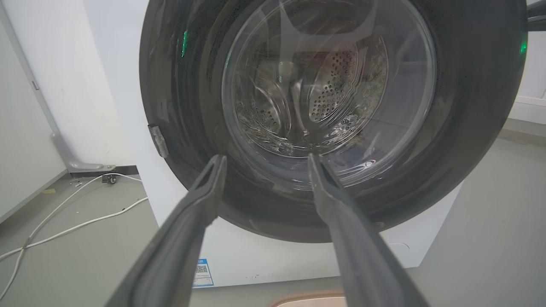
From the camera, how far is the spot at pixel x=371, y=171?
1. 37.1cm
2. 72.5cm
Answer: 1. 37.1cm
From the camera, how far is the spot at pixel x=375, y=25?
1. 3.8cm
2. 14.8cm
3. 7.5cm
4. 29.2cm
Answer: 4. 29.2cm
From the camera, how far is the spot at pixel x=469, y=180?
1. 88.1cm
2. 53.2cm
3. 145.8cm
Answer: 1. 88.1cm
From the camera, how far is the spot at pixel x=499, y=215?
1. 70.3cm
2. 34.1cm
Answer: 1. 70.3cm
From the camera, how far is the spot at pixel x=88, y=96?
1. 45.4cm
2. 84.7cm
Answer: 2. 84.7cm
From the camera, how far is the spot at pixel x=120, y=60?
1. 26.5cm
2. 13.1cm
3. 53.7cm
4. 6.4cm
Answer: 1. 26.5cm
